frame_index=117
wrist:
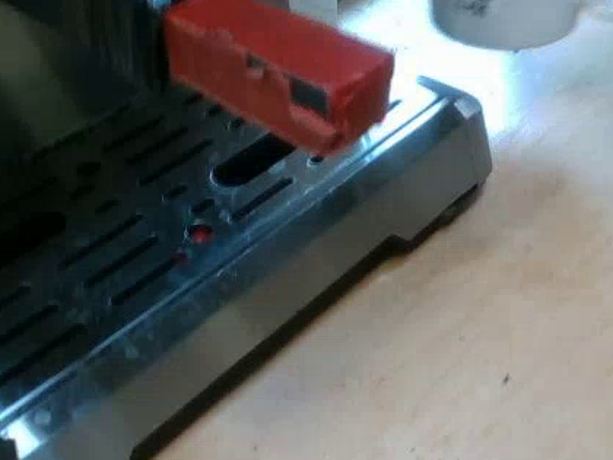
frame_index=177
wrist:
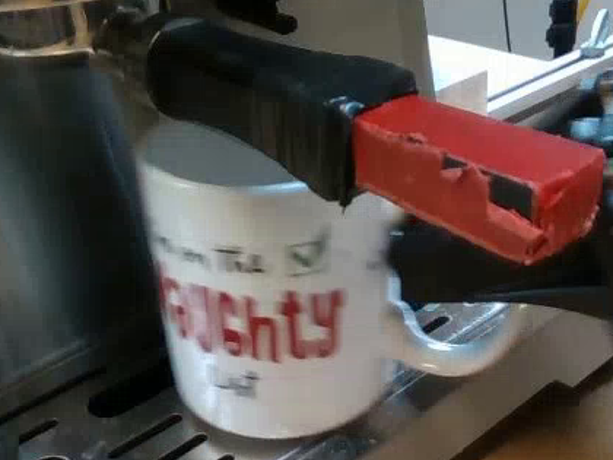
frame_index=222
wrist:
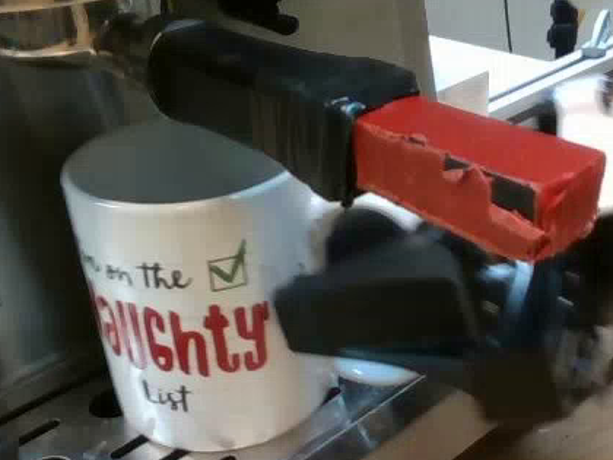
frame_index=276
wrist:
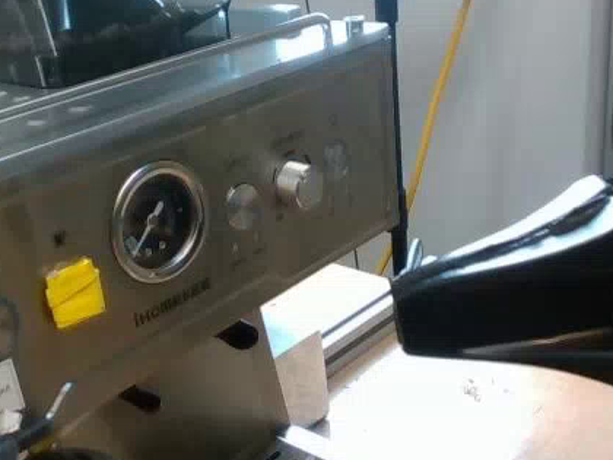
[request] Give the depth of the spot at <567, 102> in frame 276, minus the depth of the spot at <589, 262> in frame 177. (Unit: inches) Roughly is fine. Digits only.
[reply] 49
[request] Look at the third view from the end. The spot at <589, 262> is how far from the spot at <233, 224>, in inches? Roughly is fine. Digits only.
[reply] 4
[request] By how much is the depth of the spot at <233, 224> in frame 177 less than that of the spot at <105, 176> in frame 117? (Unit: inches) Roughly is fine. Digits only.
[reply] 5
